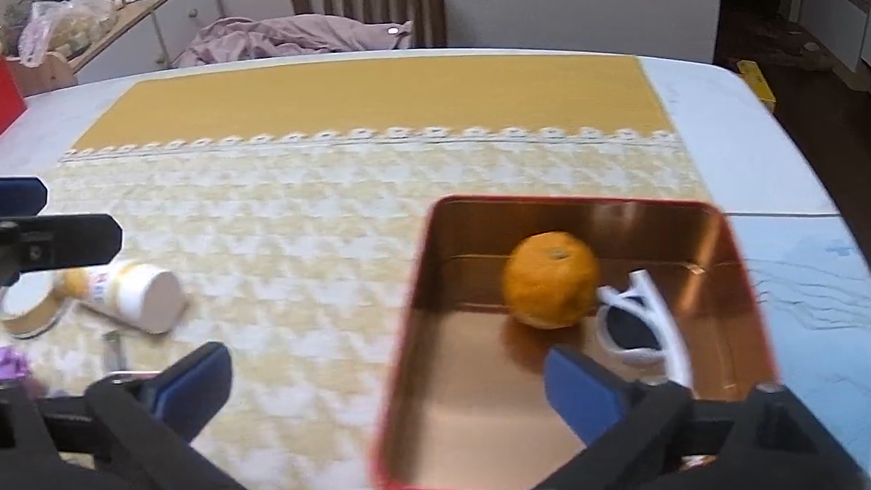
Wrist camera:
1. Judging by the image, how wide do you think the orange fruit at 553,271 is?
5.2 centimetres.
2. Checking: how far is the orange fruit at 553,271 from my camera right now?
27.2 centimetres.
